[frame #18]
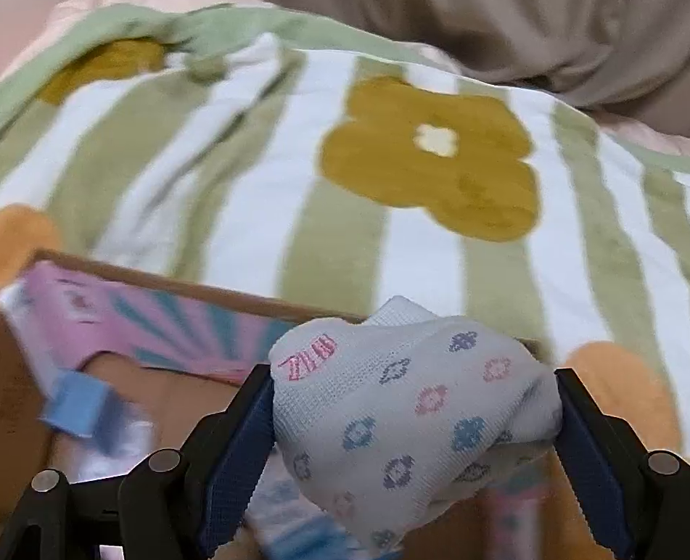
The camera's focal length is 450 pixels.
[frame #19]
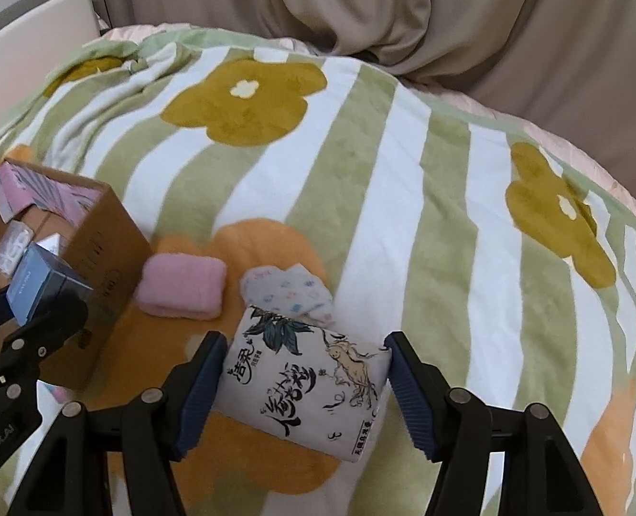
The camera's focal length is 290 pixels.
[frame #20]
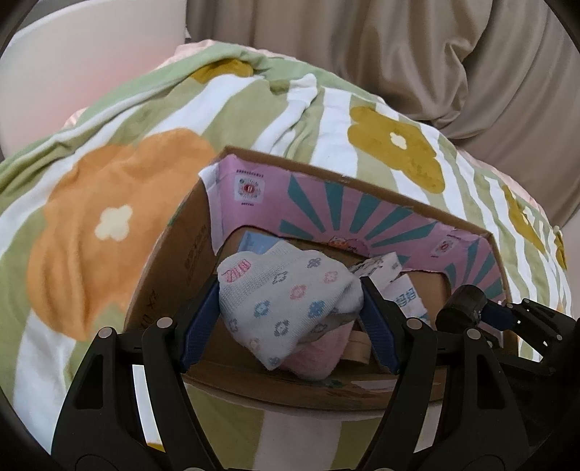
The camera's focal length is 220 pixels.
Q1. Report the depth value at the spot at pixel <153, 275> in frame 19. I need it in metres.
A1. Roughly 0.227 meters

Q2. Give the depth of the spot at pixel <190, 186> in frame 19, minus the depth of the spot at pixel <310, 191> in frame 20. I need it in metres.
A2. 0.096 meters

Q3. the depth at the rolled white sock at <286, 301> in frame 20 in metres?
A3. Roughly 0.093 meters

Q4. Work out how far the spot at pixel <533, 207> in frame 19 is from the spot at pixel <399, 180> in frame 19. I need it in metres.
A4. Roughly 0.208 meters

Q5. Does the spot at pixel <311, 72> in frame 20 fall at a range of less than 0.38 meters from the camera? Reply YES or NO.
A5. NO

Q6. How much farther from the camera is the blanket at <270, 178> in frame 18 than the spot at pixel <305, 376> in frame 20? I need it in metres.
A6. 0.270 meters

